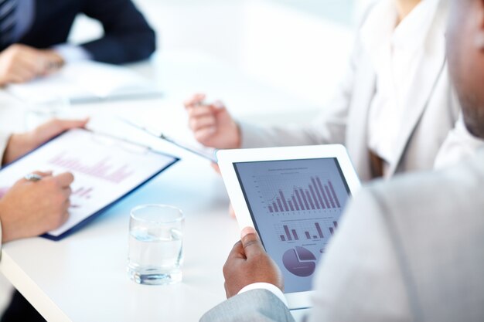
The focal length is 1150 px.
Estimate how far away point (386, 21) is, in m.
1.986
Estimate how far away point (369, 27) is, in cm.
200.8
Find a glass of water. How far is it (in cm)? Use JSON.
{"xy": [155, 245], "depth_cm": 149.3}
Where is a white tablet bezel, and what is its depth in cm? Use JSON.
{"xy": [280, 155], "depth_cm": 154.4}
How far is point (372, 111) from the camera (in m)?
1.994
